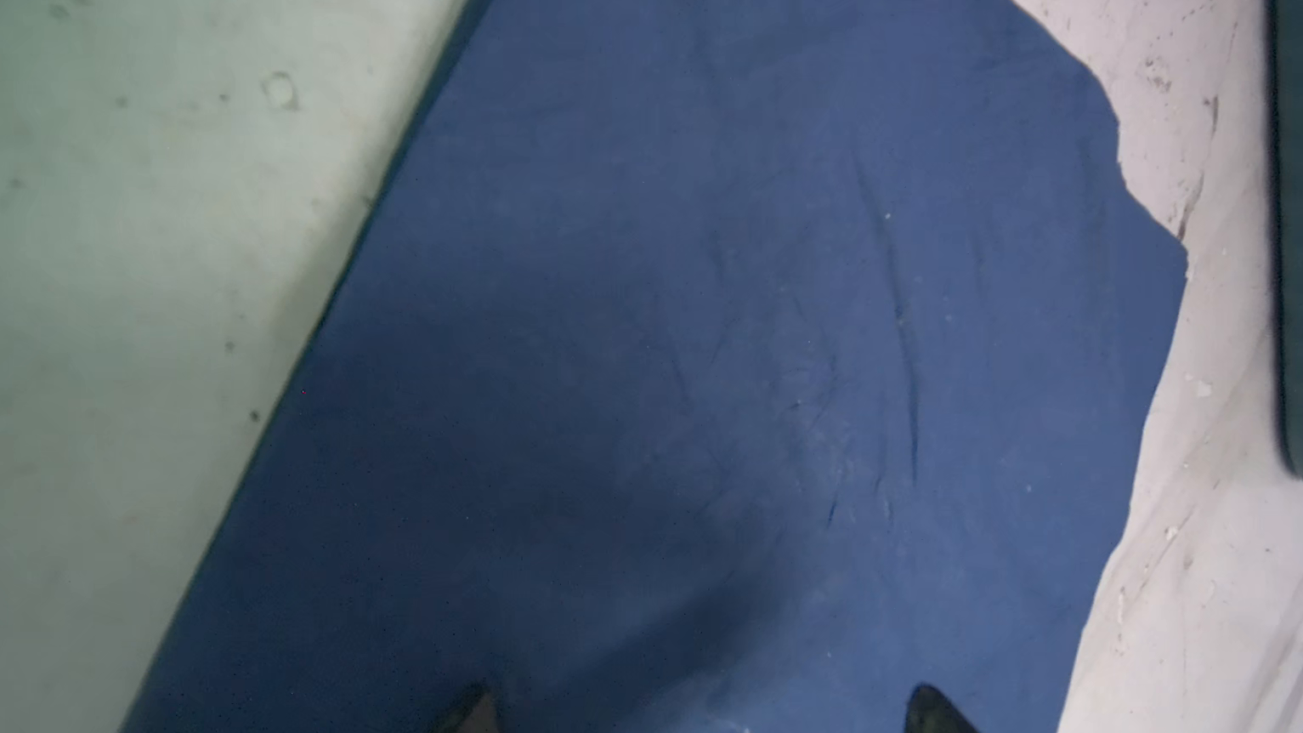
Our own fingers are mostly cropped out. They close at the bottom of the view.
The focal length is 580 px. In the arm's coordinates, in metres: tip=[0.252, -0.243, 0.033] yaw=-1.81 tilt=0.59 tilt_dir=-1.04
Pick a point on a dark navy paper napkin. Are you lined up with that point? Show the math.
Dark navy paper napkin: at (700, 288)
Spot straight below the gripper: (663, 673)
Offset right in the image ≈ 0.007 m
Offset up in the image ≈ 0.068 m
Image right, in the arm's axes = (cos(yaw), sin(yaw)) = (cos(-1.81), sin(-1.81)) = (-0.237, -0.972)
Image up, in the arm's axes = (-sin(yaw), cos(yaw)) = (0.972, -0.237)
Move = offset right * image right + offset up * image up = 0.007 * (-0.237, -0.972) + 0.068 * (0.972, -0.237) = (0.064, -0.023) m
Target = tip + move = (0.252, -0.243) + (0.064, -0.023) = (0.316, -0.266) m
Length of the move = sqrt(0.064^2 + (-0.023)^2) = 0.068 m
Lined up (within 0.02 m)? 0.068 >= 0.02, so no
